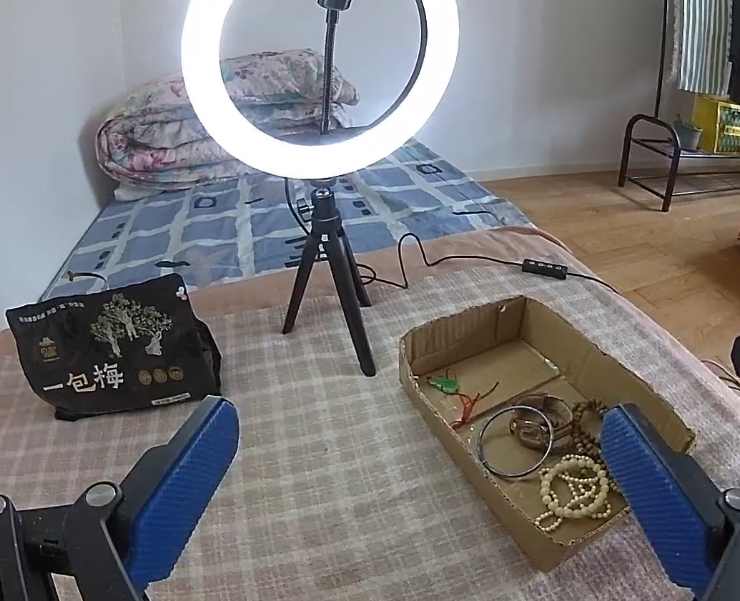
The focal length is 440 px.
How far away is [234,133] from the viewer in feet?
1.130

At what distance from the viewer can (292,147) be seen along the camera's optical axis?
0.381m

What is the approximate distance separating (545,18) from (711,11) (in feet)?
2.759

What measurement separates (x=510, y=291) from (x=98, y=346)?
0.526 meters

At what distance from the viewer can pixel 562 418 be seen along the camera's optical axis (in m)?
0.388

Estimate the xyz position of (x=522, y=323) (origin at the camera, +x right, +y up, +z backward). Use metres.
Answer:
(0.175, -0.027, -0.487)

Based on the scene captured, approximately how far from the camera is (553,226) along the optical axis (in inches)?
58.90

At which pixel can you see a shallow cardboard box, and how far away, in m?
(628,376), 0.356 m

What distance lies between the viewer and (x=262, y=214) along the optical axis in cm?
92.6

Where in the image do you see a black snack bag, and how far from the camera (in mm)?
(113, 359), 419 mm

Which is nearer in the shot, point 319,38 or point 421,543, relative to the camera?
point 421,543

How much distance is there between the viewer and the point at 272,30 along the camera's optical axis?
135.5 centimetres

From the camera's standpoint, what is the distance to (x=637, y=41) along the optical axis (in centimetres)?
163.6

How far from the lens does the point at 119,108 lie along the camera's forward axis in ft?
3.132

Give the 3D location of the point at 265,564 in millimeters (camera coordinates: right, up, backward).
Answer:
(-88, -211, -301)

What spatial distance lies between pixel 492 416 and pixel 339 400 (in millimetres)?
157

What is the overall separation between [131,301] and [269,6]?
1.394 metres

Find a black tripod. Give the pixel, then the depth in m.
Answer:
[324, 216], 0.448 m

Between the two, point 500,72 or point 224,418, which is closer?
point 224,418

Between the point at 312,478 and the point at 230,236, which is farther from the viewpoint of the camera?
the point at 230,236
